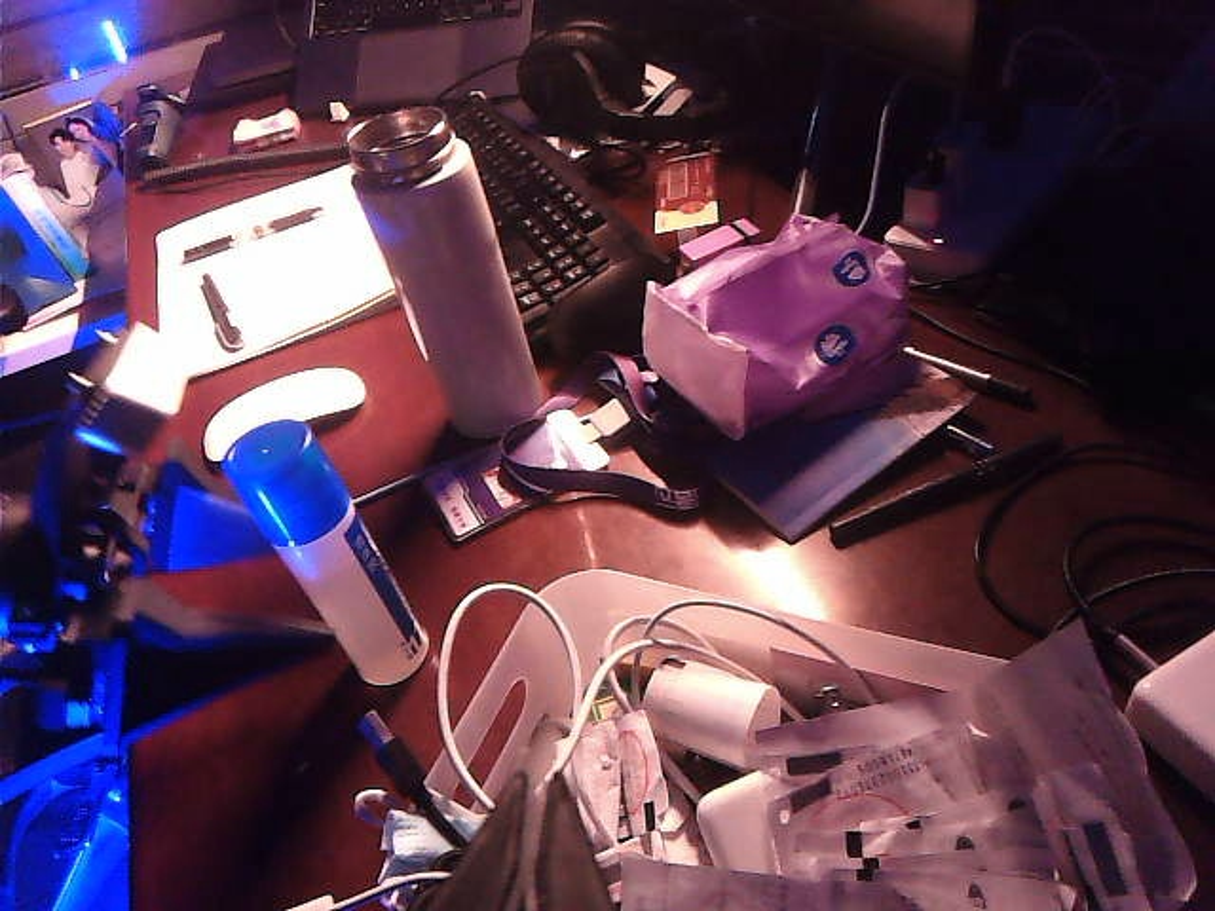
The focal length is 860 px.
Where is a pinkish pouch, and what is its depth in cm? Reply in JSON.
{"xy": [790, 325], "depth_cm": 48.8}
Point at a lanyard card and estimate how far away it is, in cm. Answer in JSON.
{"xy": [486, 494], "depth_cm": 52.6}
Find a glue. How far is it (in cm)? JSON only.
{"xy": [340, 558], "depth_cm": 38.1}
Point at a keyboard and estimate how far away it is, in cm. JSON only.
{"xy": [540, 209], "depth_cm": 72.0}
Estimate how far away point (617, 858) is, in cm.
28.6
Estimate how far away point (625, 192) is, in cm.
75.8
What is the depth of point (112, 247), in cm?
126.5
